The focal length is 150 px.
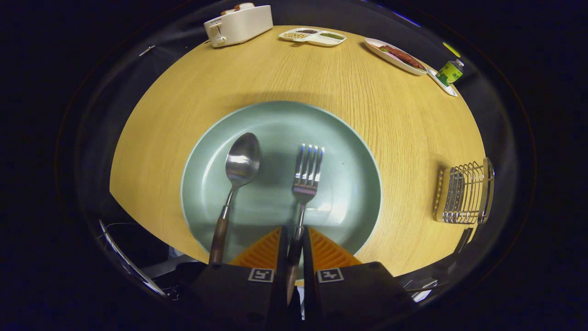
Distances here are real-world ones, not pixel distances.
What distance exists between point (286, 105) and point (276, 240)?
0.500 feet

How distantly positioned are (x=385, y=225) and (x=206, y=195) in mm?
222

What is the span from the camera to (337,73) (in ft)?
0.658

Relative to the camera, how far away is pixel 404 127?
184 mm

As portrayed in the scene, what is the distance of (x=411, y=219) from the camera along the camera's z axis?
160 millimetres

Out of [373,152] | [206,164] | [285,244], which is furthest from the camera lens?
[373,152]

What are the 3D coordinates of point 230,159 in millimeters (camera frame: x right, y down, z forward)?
(-72, -15, 150)

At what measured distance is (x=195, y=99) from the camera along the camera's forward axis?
186mm

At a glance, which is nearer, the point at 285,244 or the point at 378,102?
the point at 285,244

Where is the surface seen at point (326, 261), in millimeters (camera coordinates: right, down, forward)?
(20, 70, 83)

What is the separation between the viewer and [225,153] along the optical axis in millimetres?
156

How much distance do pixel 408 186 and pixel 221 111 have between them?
292 mm

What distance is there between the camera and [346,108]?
7.34 inches

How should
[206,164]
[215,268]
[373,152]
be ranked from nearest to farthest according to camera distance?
[215,268]
[206,164]
[373,152]

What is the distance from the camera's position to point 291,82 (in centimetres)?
19.3

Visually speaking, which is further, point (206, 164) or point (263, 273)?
point (206, 164)

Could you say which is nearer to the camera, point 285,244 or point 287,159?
point 285,244

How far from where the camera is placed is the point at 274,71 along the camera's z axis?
7.81 inches

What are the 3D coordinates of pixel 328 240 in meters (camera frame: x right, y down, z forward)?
(0.026, 0.068, 0.114)

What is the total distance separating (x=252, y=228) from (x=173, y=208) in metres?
0.130

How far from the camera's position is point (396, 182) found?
0.169 m

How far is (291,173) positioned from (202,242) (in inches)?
5.30

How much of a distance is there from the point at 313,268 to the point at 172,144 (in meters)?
0.257
